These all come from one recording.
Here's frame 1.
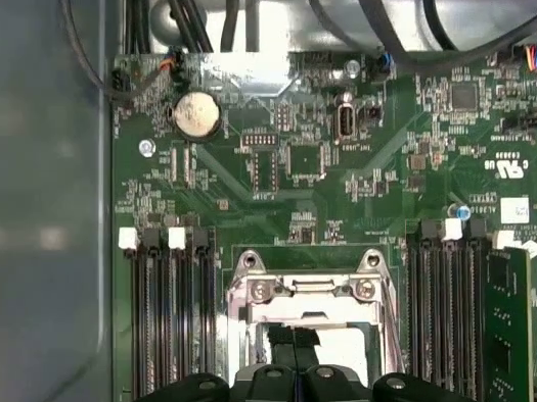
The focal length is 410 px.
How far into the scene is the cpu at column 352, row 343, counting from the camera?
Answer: 179mm
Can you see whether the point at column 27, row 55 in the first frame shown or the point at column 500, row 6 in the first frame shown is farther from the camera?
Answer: The point at column 500, row 6 in the first frame shown
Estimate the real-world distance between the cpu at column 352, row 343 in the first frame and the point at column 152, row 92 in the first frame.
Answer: 146mm
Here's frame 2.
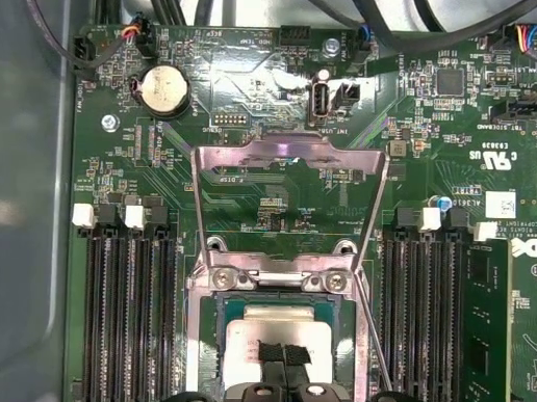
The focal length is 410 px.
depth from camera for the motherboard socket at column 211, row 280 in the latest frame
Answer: 168mm
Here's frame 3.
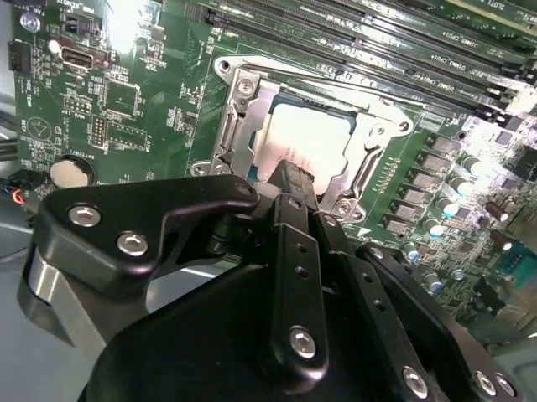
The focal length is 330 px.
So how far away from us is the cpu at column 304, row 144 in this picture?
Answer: 168mm
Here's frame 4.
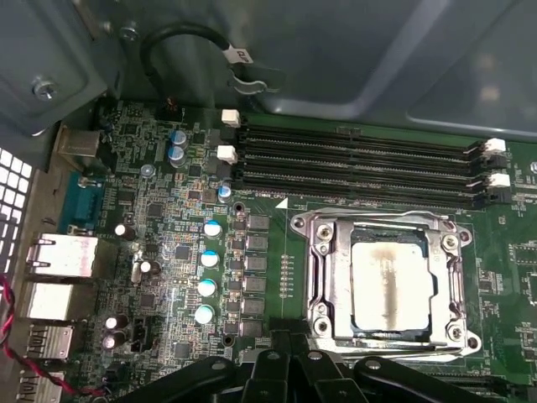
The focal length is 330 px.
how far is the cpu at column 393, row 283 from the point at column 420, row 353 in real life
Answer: 37mm
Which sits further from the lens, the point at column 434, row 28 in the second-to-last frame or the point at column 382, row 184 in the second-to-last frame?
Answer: The point at column 382, row 184 in the second-to-last frame
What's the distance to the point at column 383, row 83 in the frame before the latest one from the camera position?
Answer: 161mm
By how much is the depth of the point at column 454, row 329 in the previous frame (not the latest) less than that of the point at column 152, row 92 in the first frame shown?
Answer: 94mm
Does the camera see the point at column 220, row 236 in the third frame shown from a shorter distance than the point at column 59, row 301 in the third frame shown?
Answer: No
